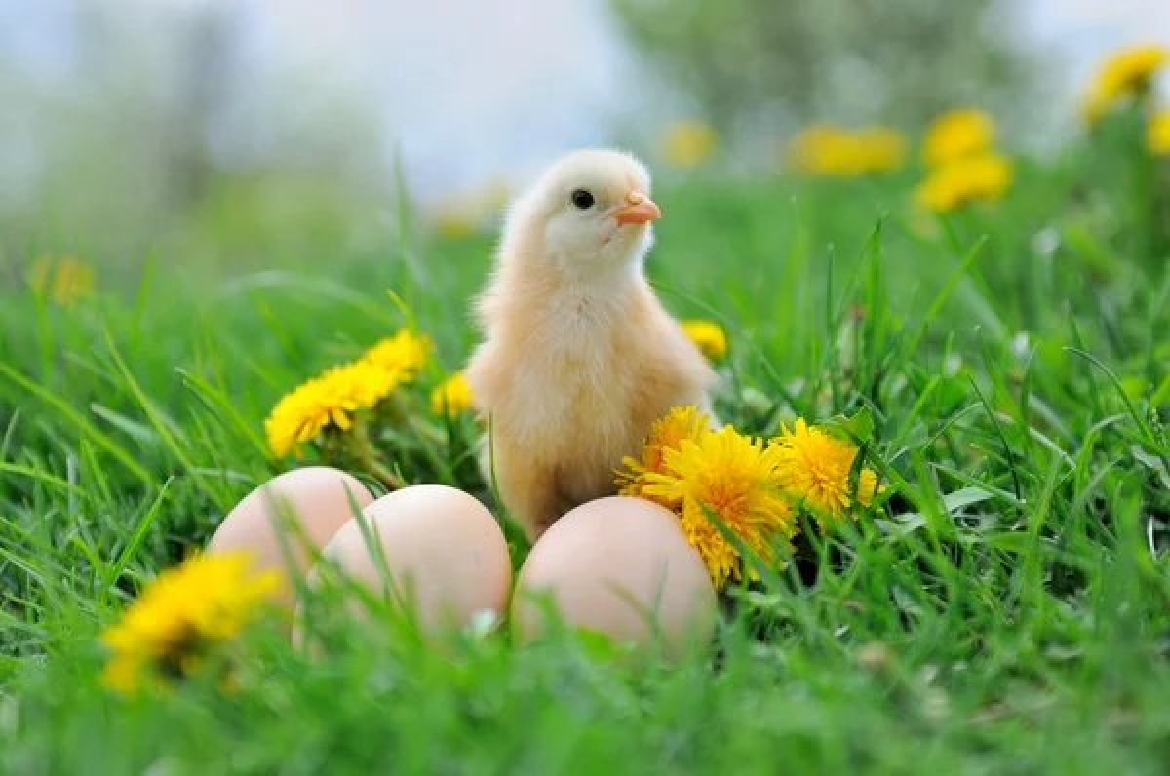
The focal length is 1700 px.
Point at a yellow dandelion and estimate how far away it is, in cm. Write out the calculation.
Position in the image: (184, 619)
Edge pixels: (102, 675), (273, 572)
Apparent size = sqrt((273 - 102)^2 + (675 - 572)^2) = 200 px
Real size ≈ 4.1 cm
Depth = focal length * real size / apparent size = 1700 * 4.1 / 200 = 34.8 cm
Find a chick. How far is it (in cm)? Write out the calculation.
Position in the image: (576, 338)
Edge pixels: (537, 537), (599, 151)
Apparent size = sqrt((599 - 537)^2 + (537 - 151)^2) = 391 px
Real size ≈ 9.9 cm
Depth = focal length * real size / apparent size = 1700 * 9.9 / 391 = 43.0 cm
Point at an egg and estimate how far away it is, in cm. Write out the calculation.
Position in the image: (428, 556)
Edge pixels: (334, 539), (509, 572)
Apparent size = sqrt((509 - 334)^2 + (572 - 539)^2) = 178 px
Real size ≈ 4.1 cm
Depth = focal length * real size / apparent size = 1700 * 4.1 / 178 = 39.2 cm
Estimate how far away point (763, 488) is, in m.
0.409
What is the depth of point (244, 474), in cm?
48.2
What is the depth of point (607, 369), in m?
0.423
